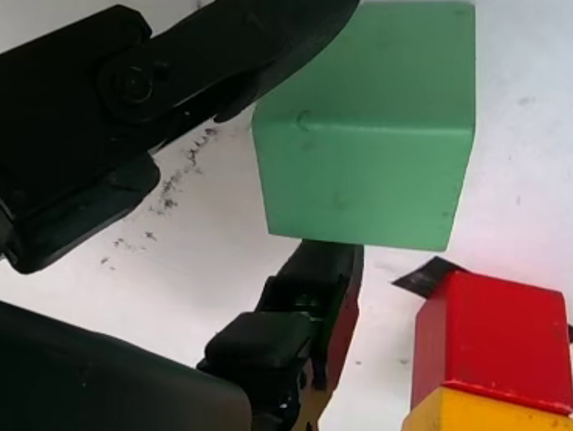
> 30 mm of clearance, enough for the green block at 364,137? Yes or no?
No.
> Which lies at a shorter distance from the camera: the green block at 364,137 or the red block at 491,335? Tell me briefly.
The green block, I think.
